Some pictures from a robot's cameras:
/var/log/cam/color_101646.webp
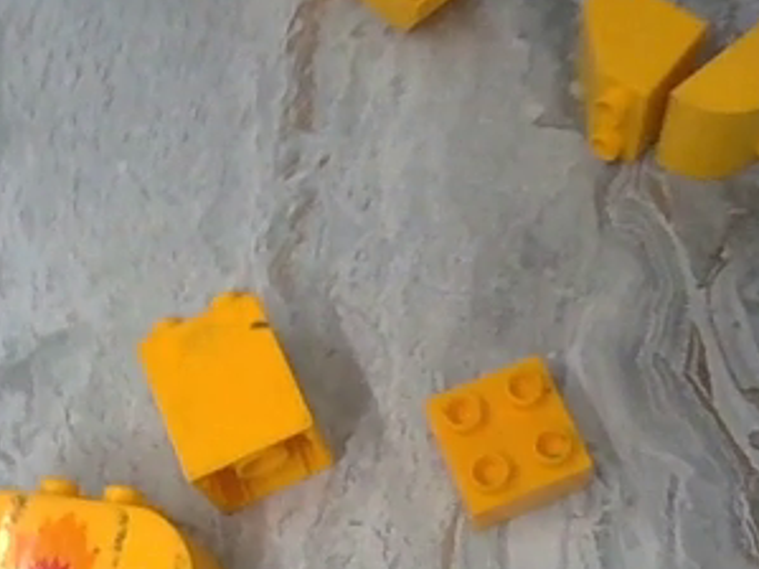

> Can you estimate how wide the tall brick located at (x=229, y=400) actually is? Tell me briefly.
Around 1.3 inches, I'd say.
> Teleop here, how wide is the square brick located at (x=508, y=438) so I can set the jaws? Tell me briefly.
It measures about 1.3 inches.
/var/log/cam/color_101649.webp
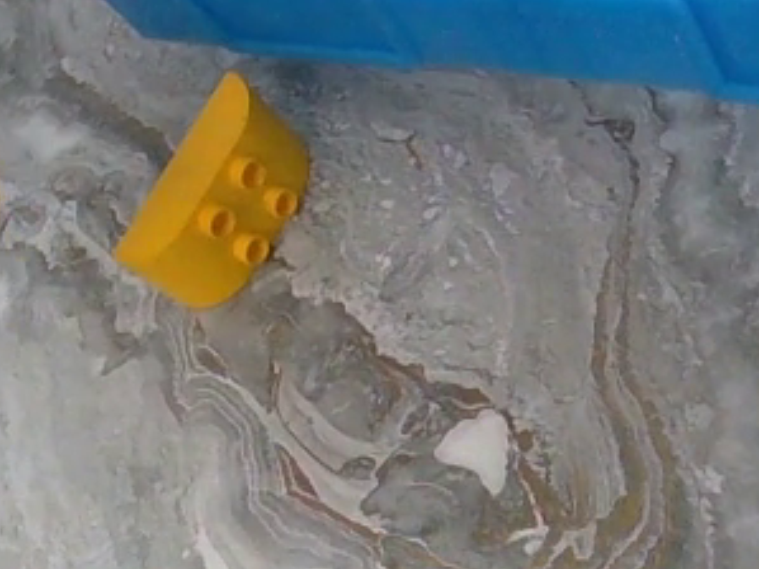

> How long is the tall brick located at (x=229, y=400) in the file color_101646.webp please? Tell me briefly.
Roughly 1.8 inches.
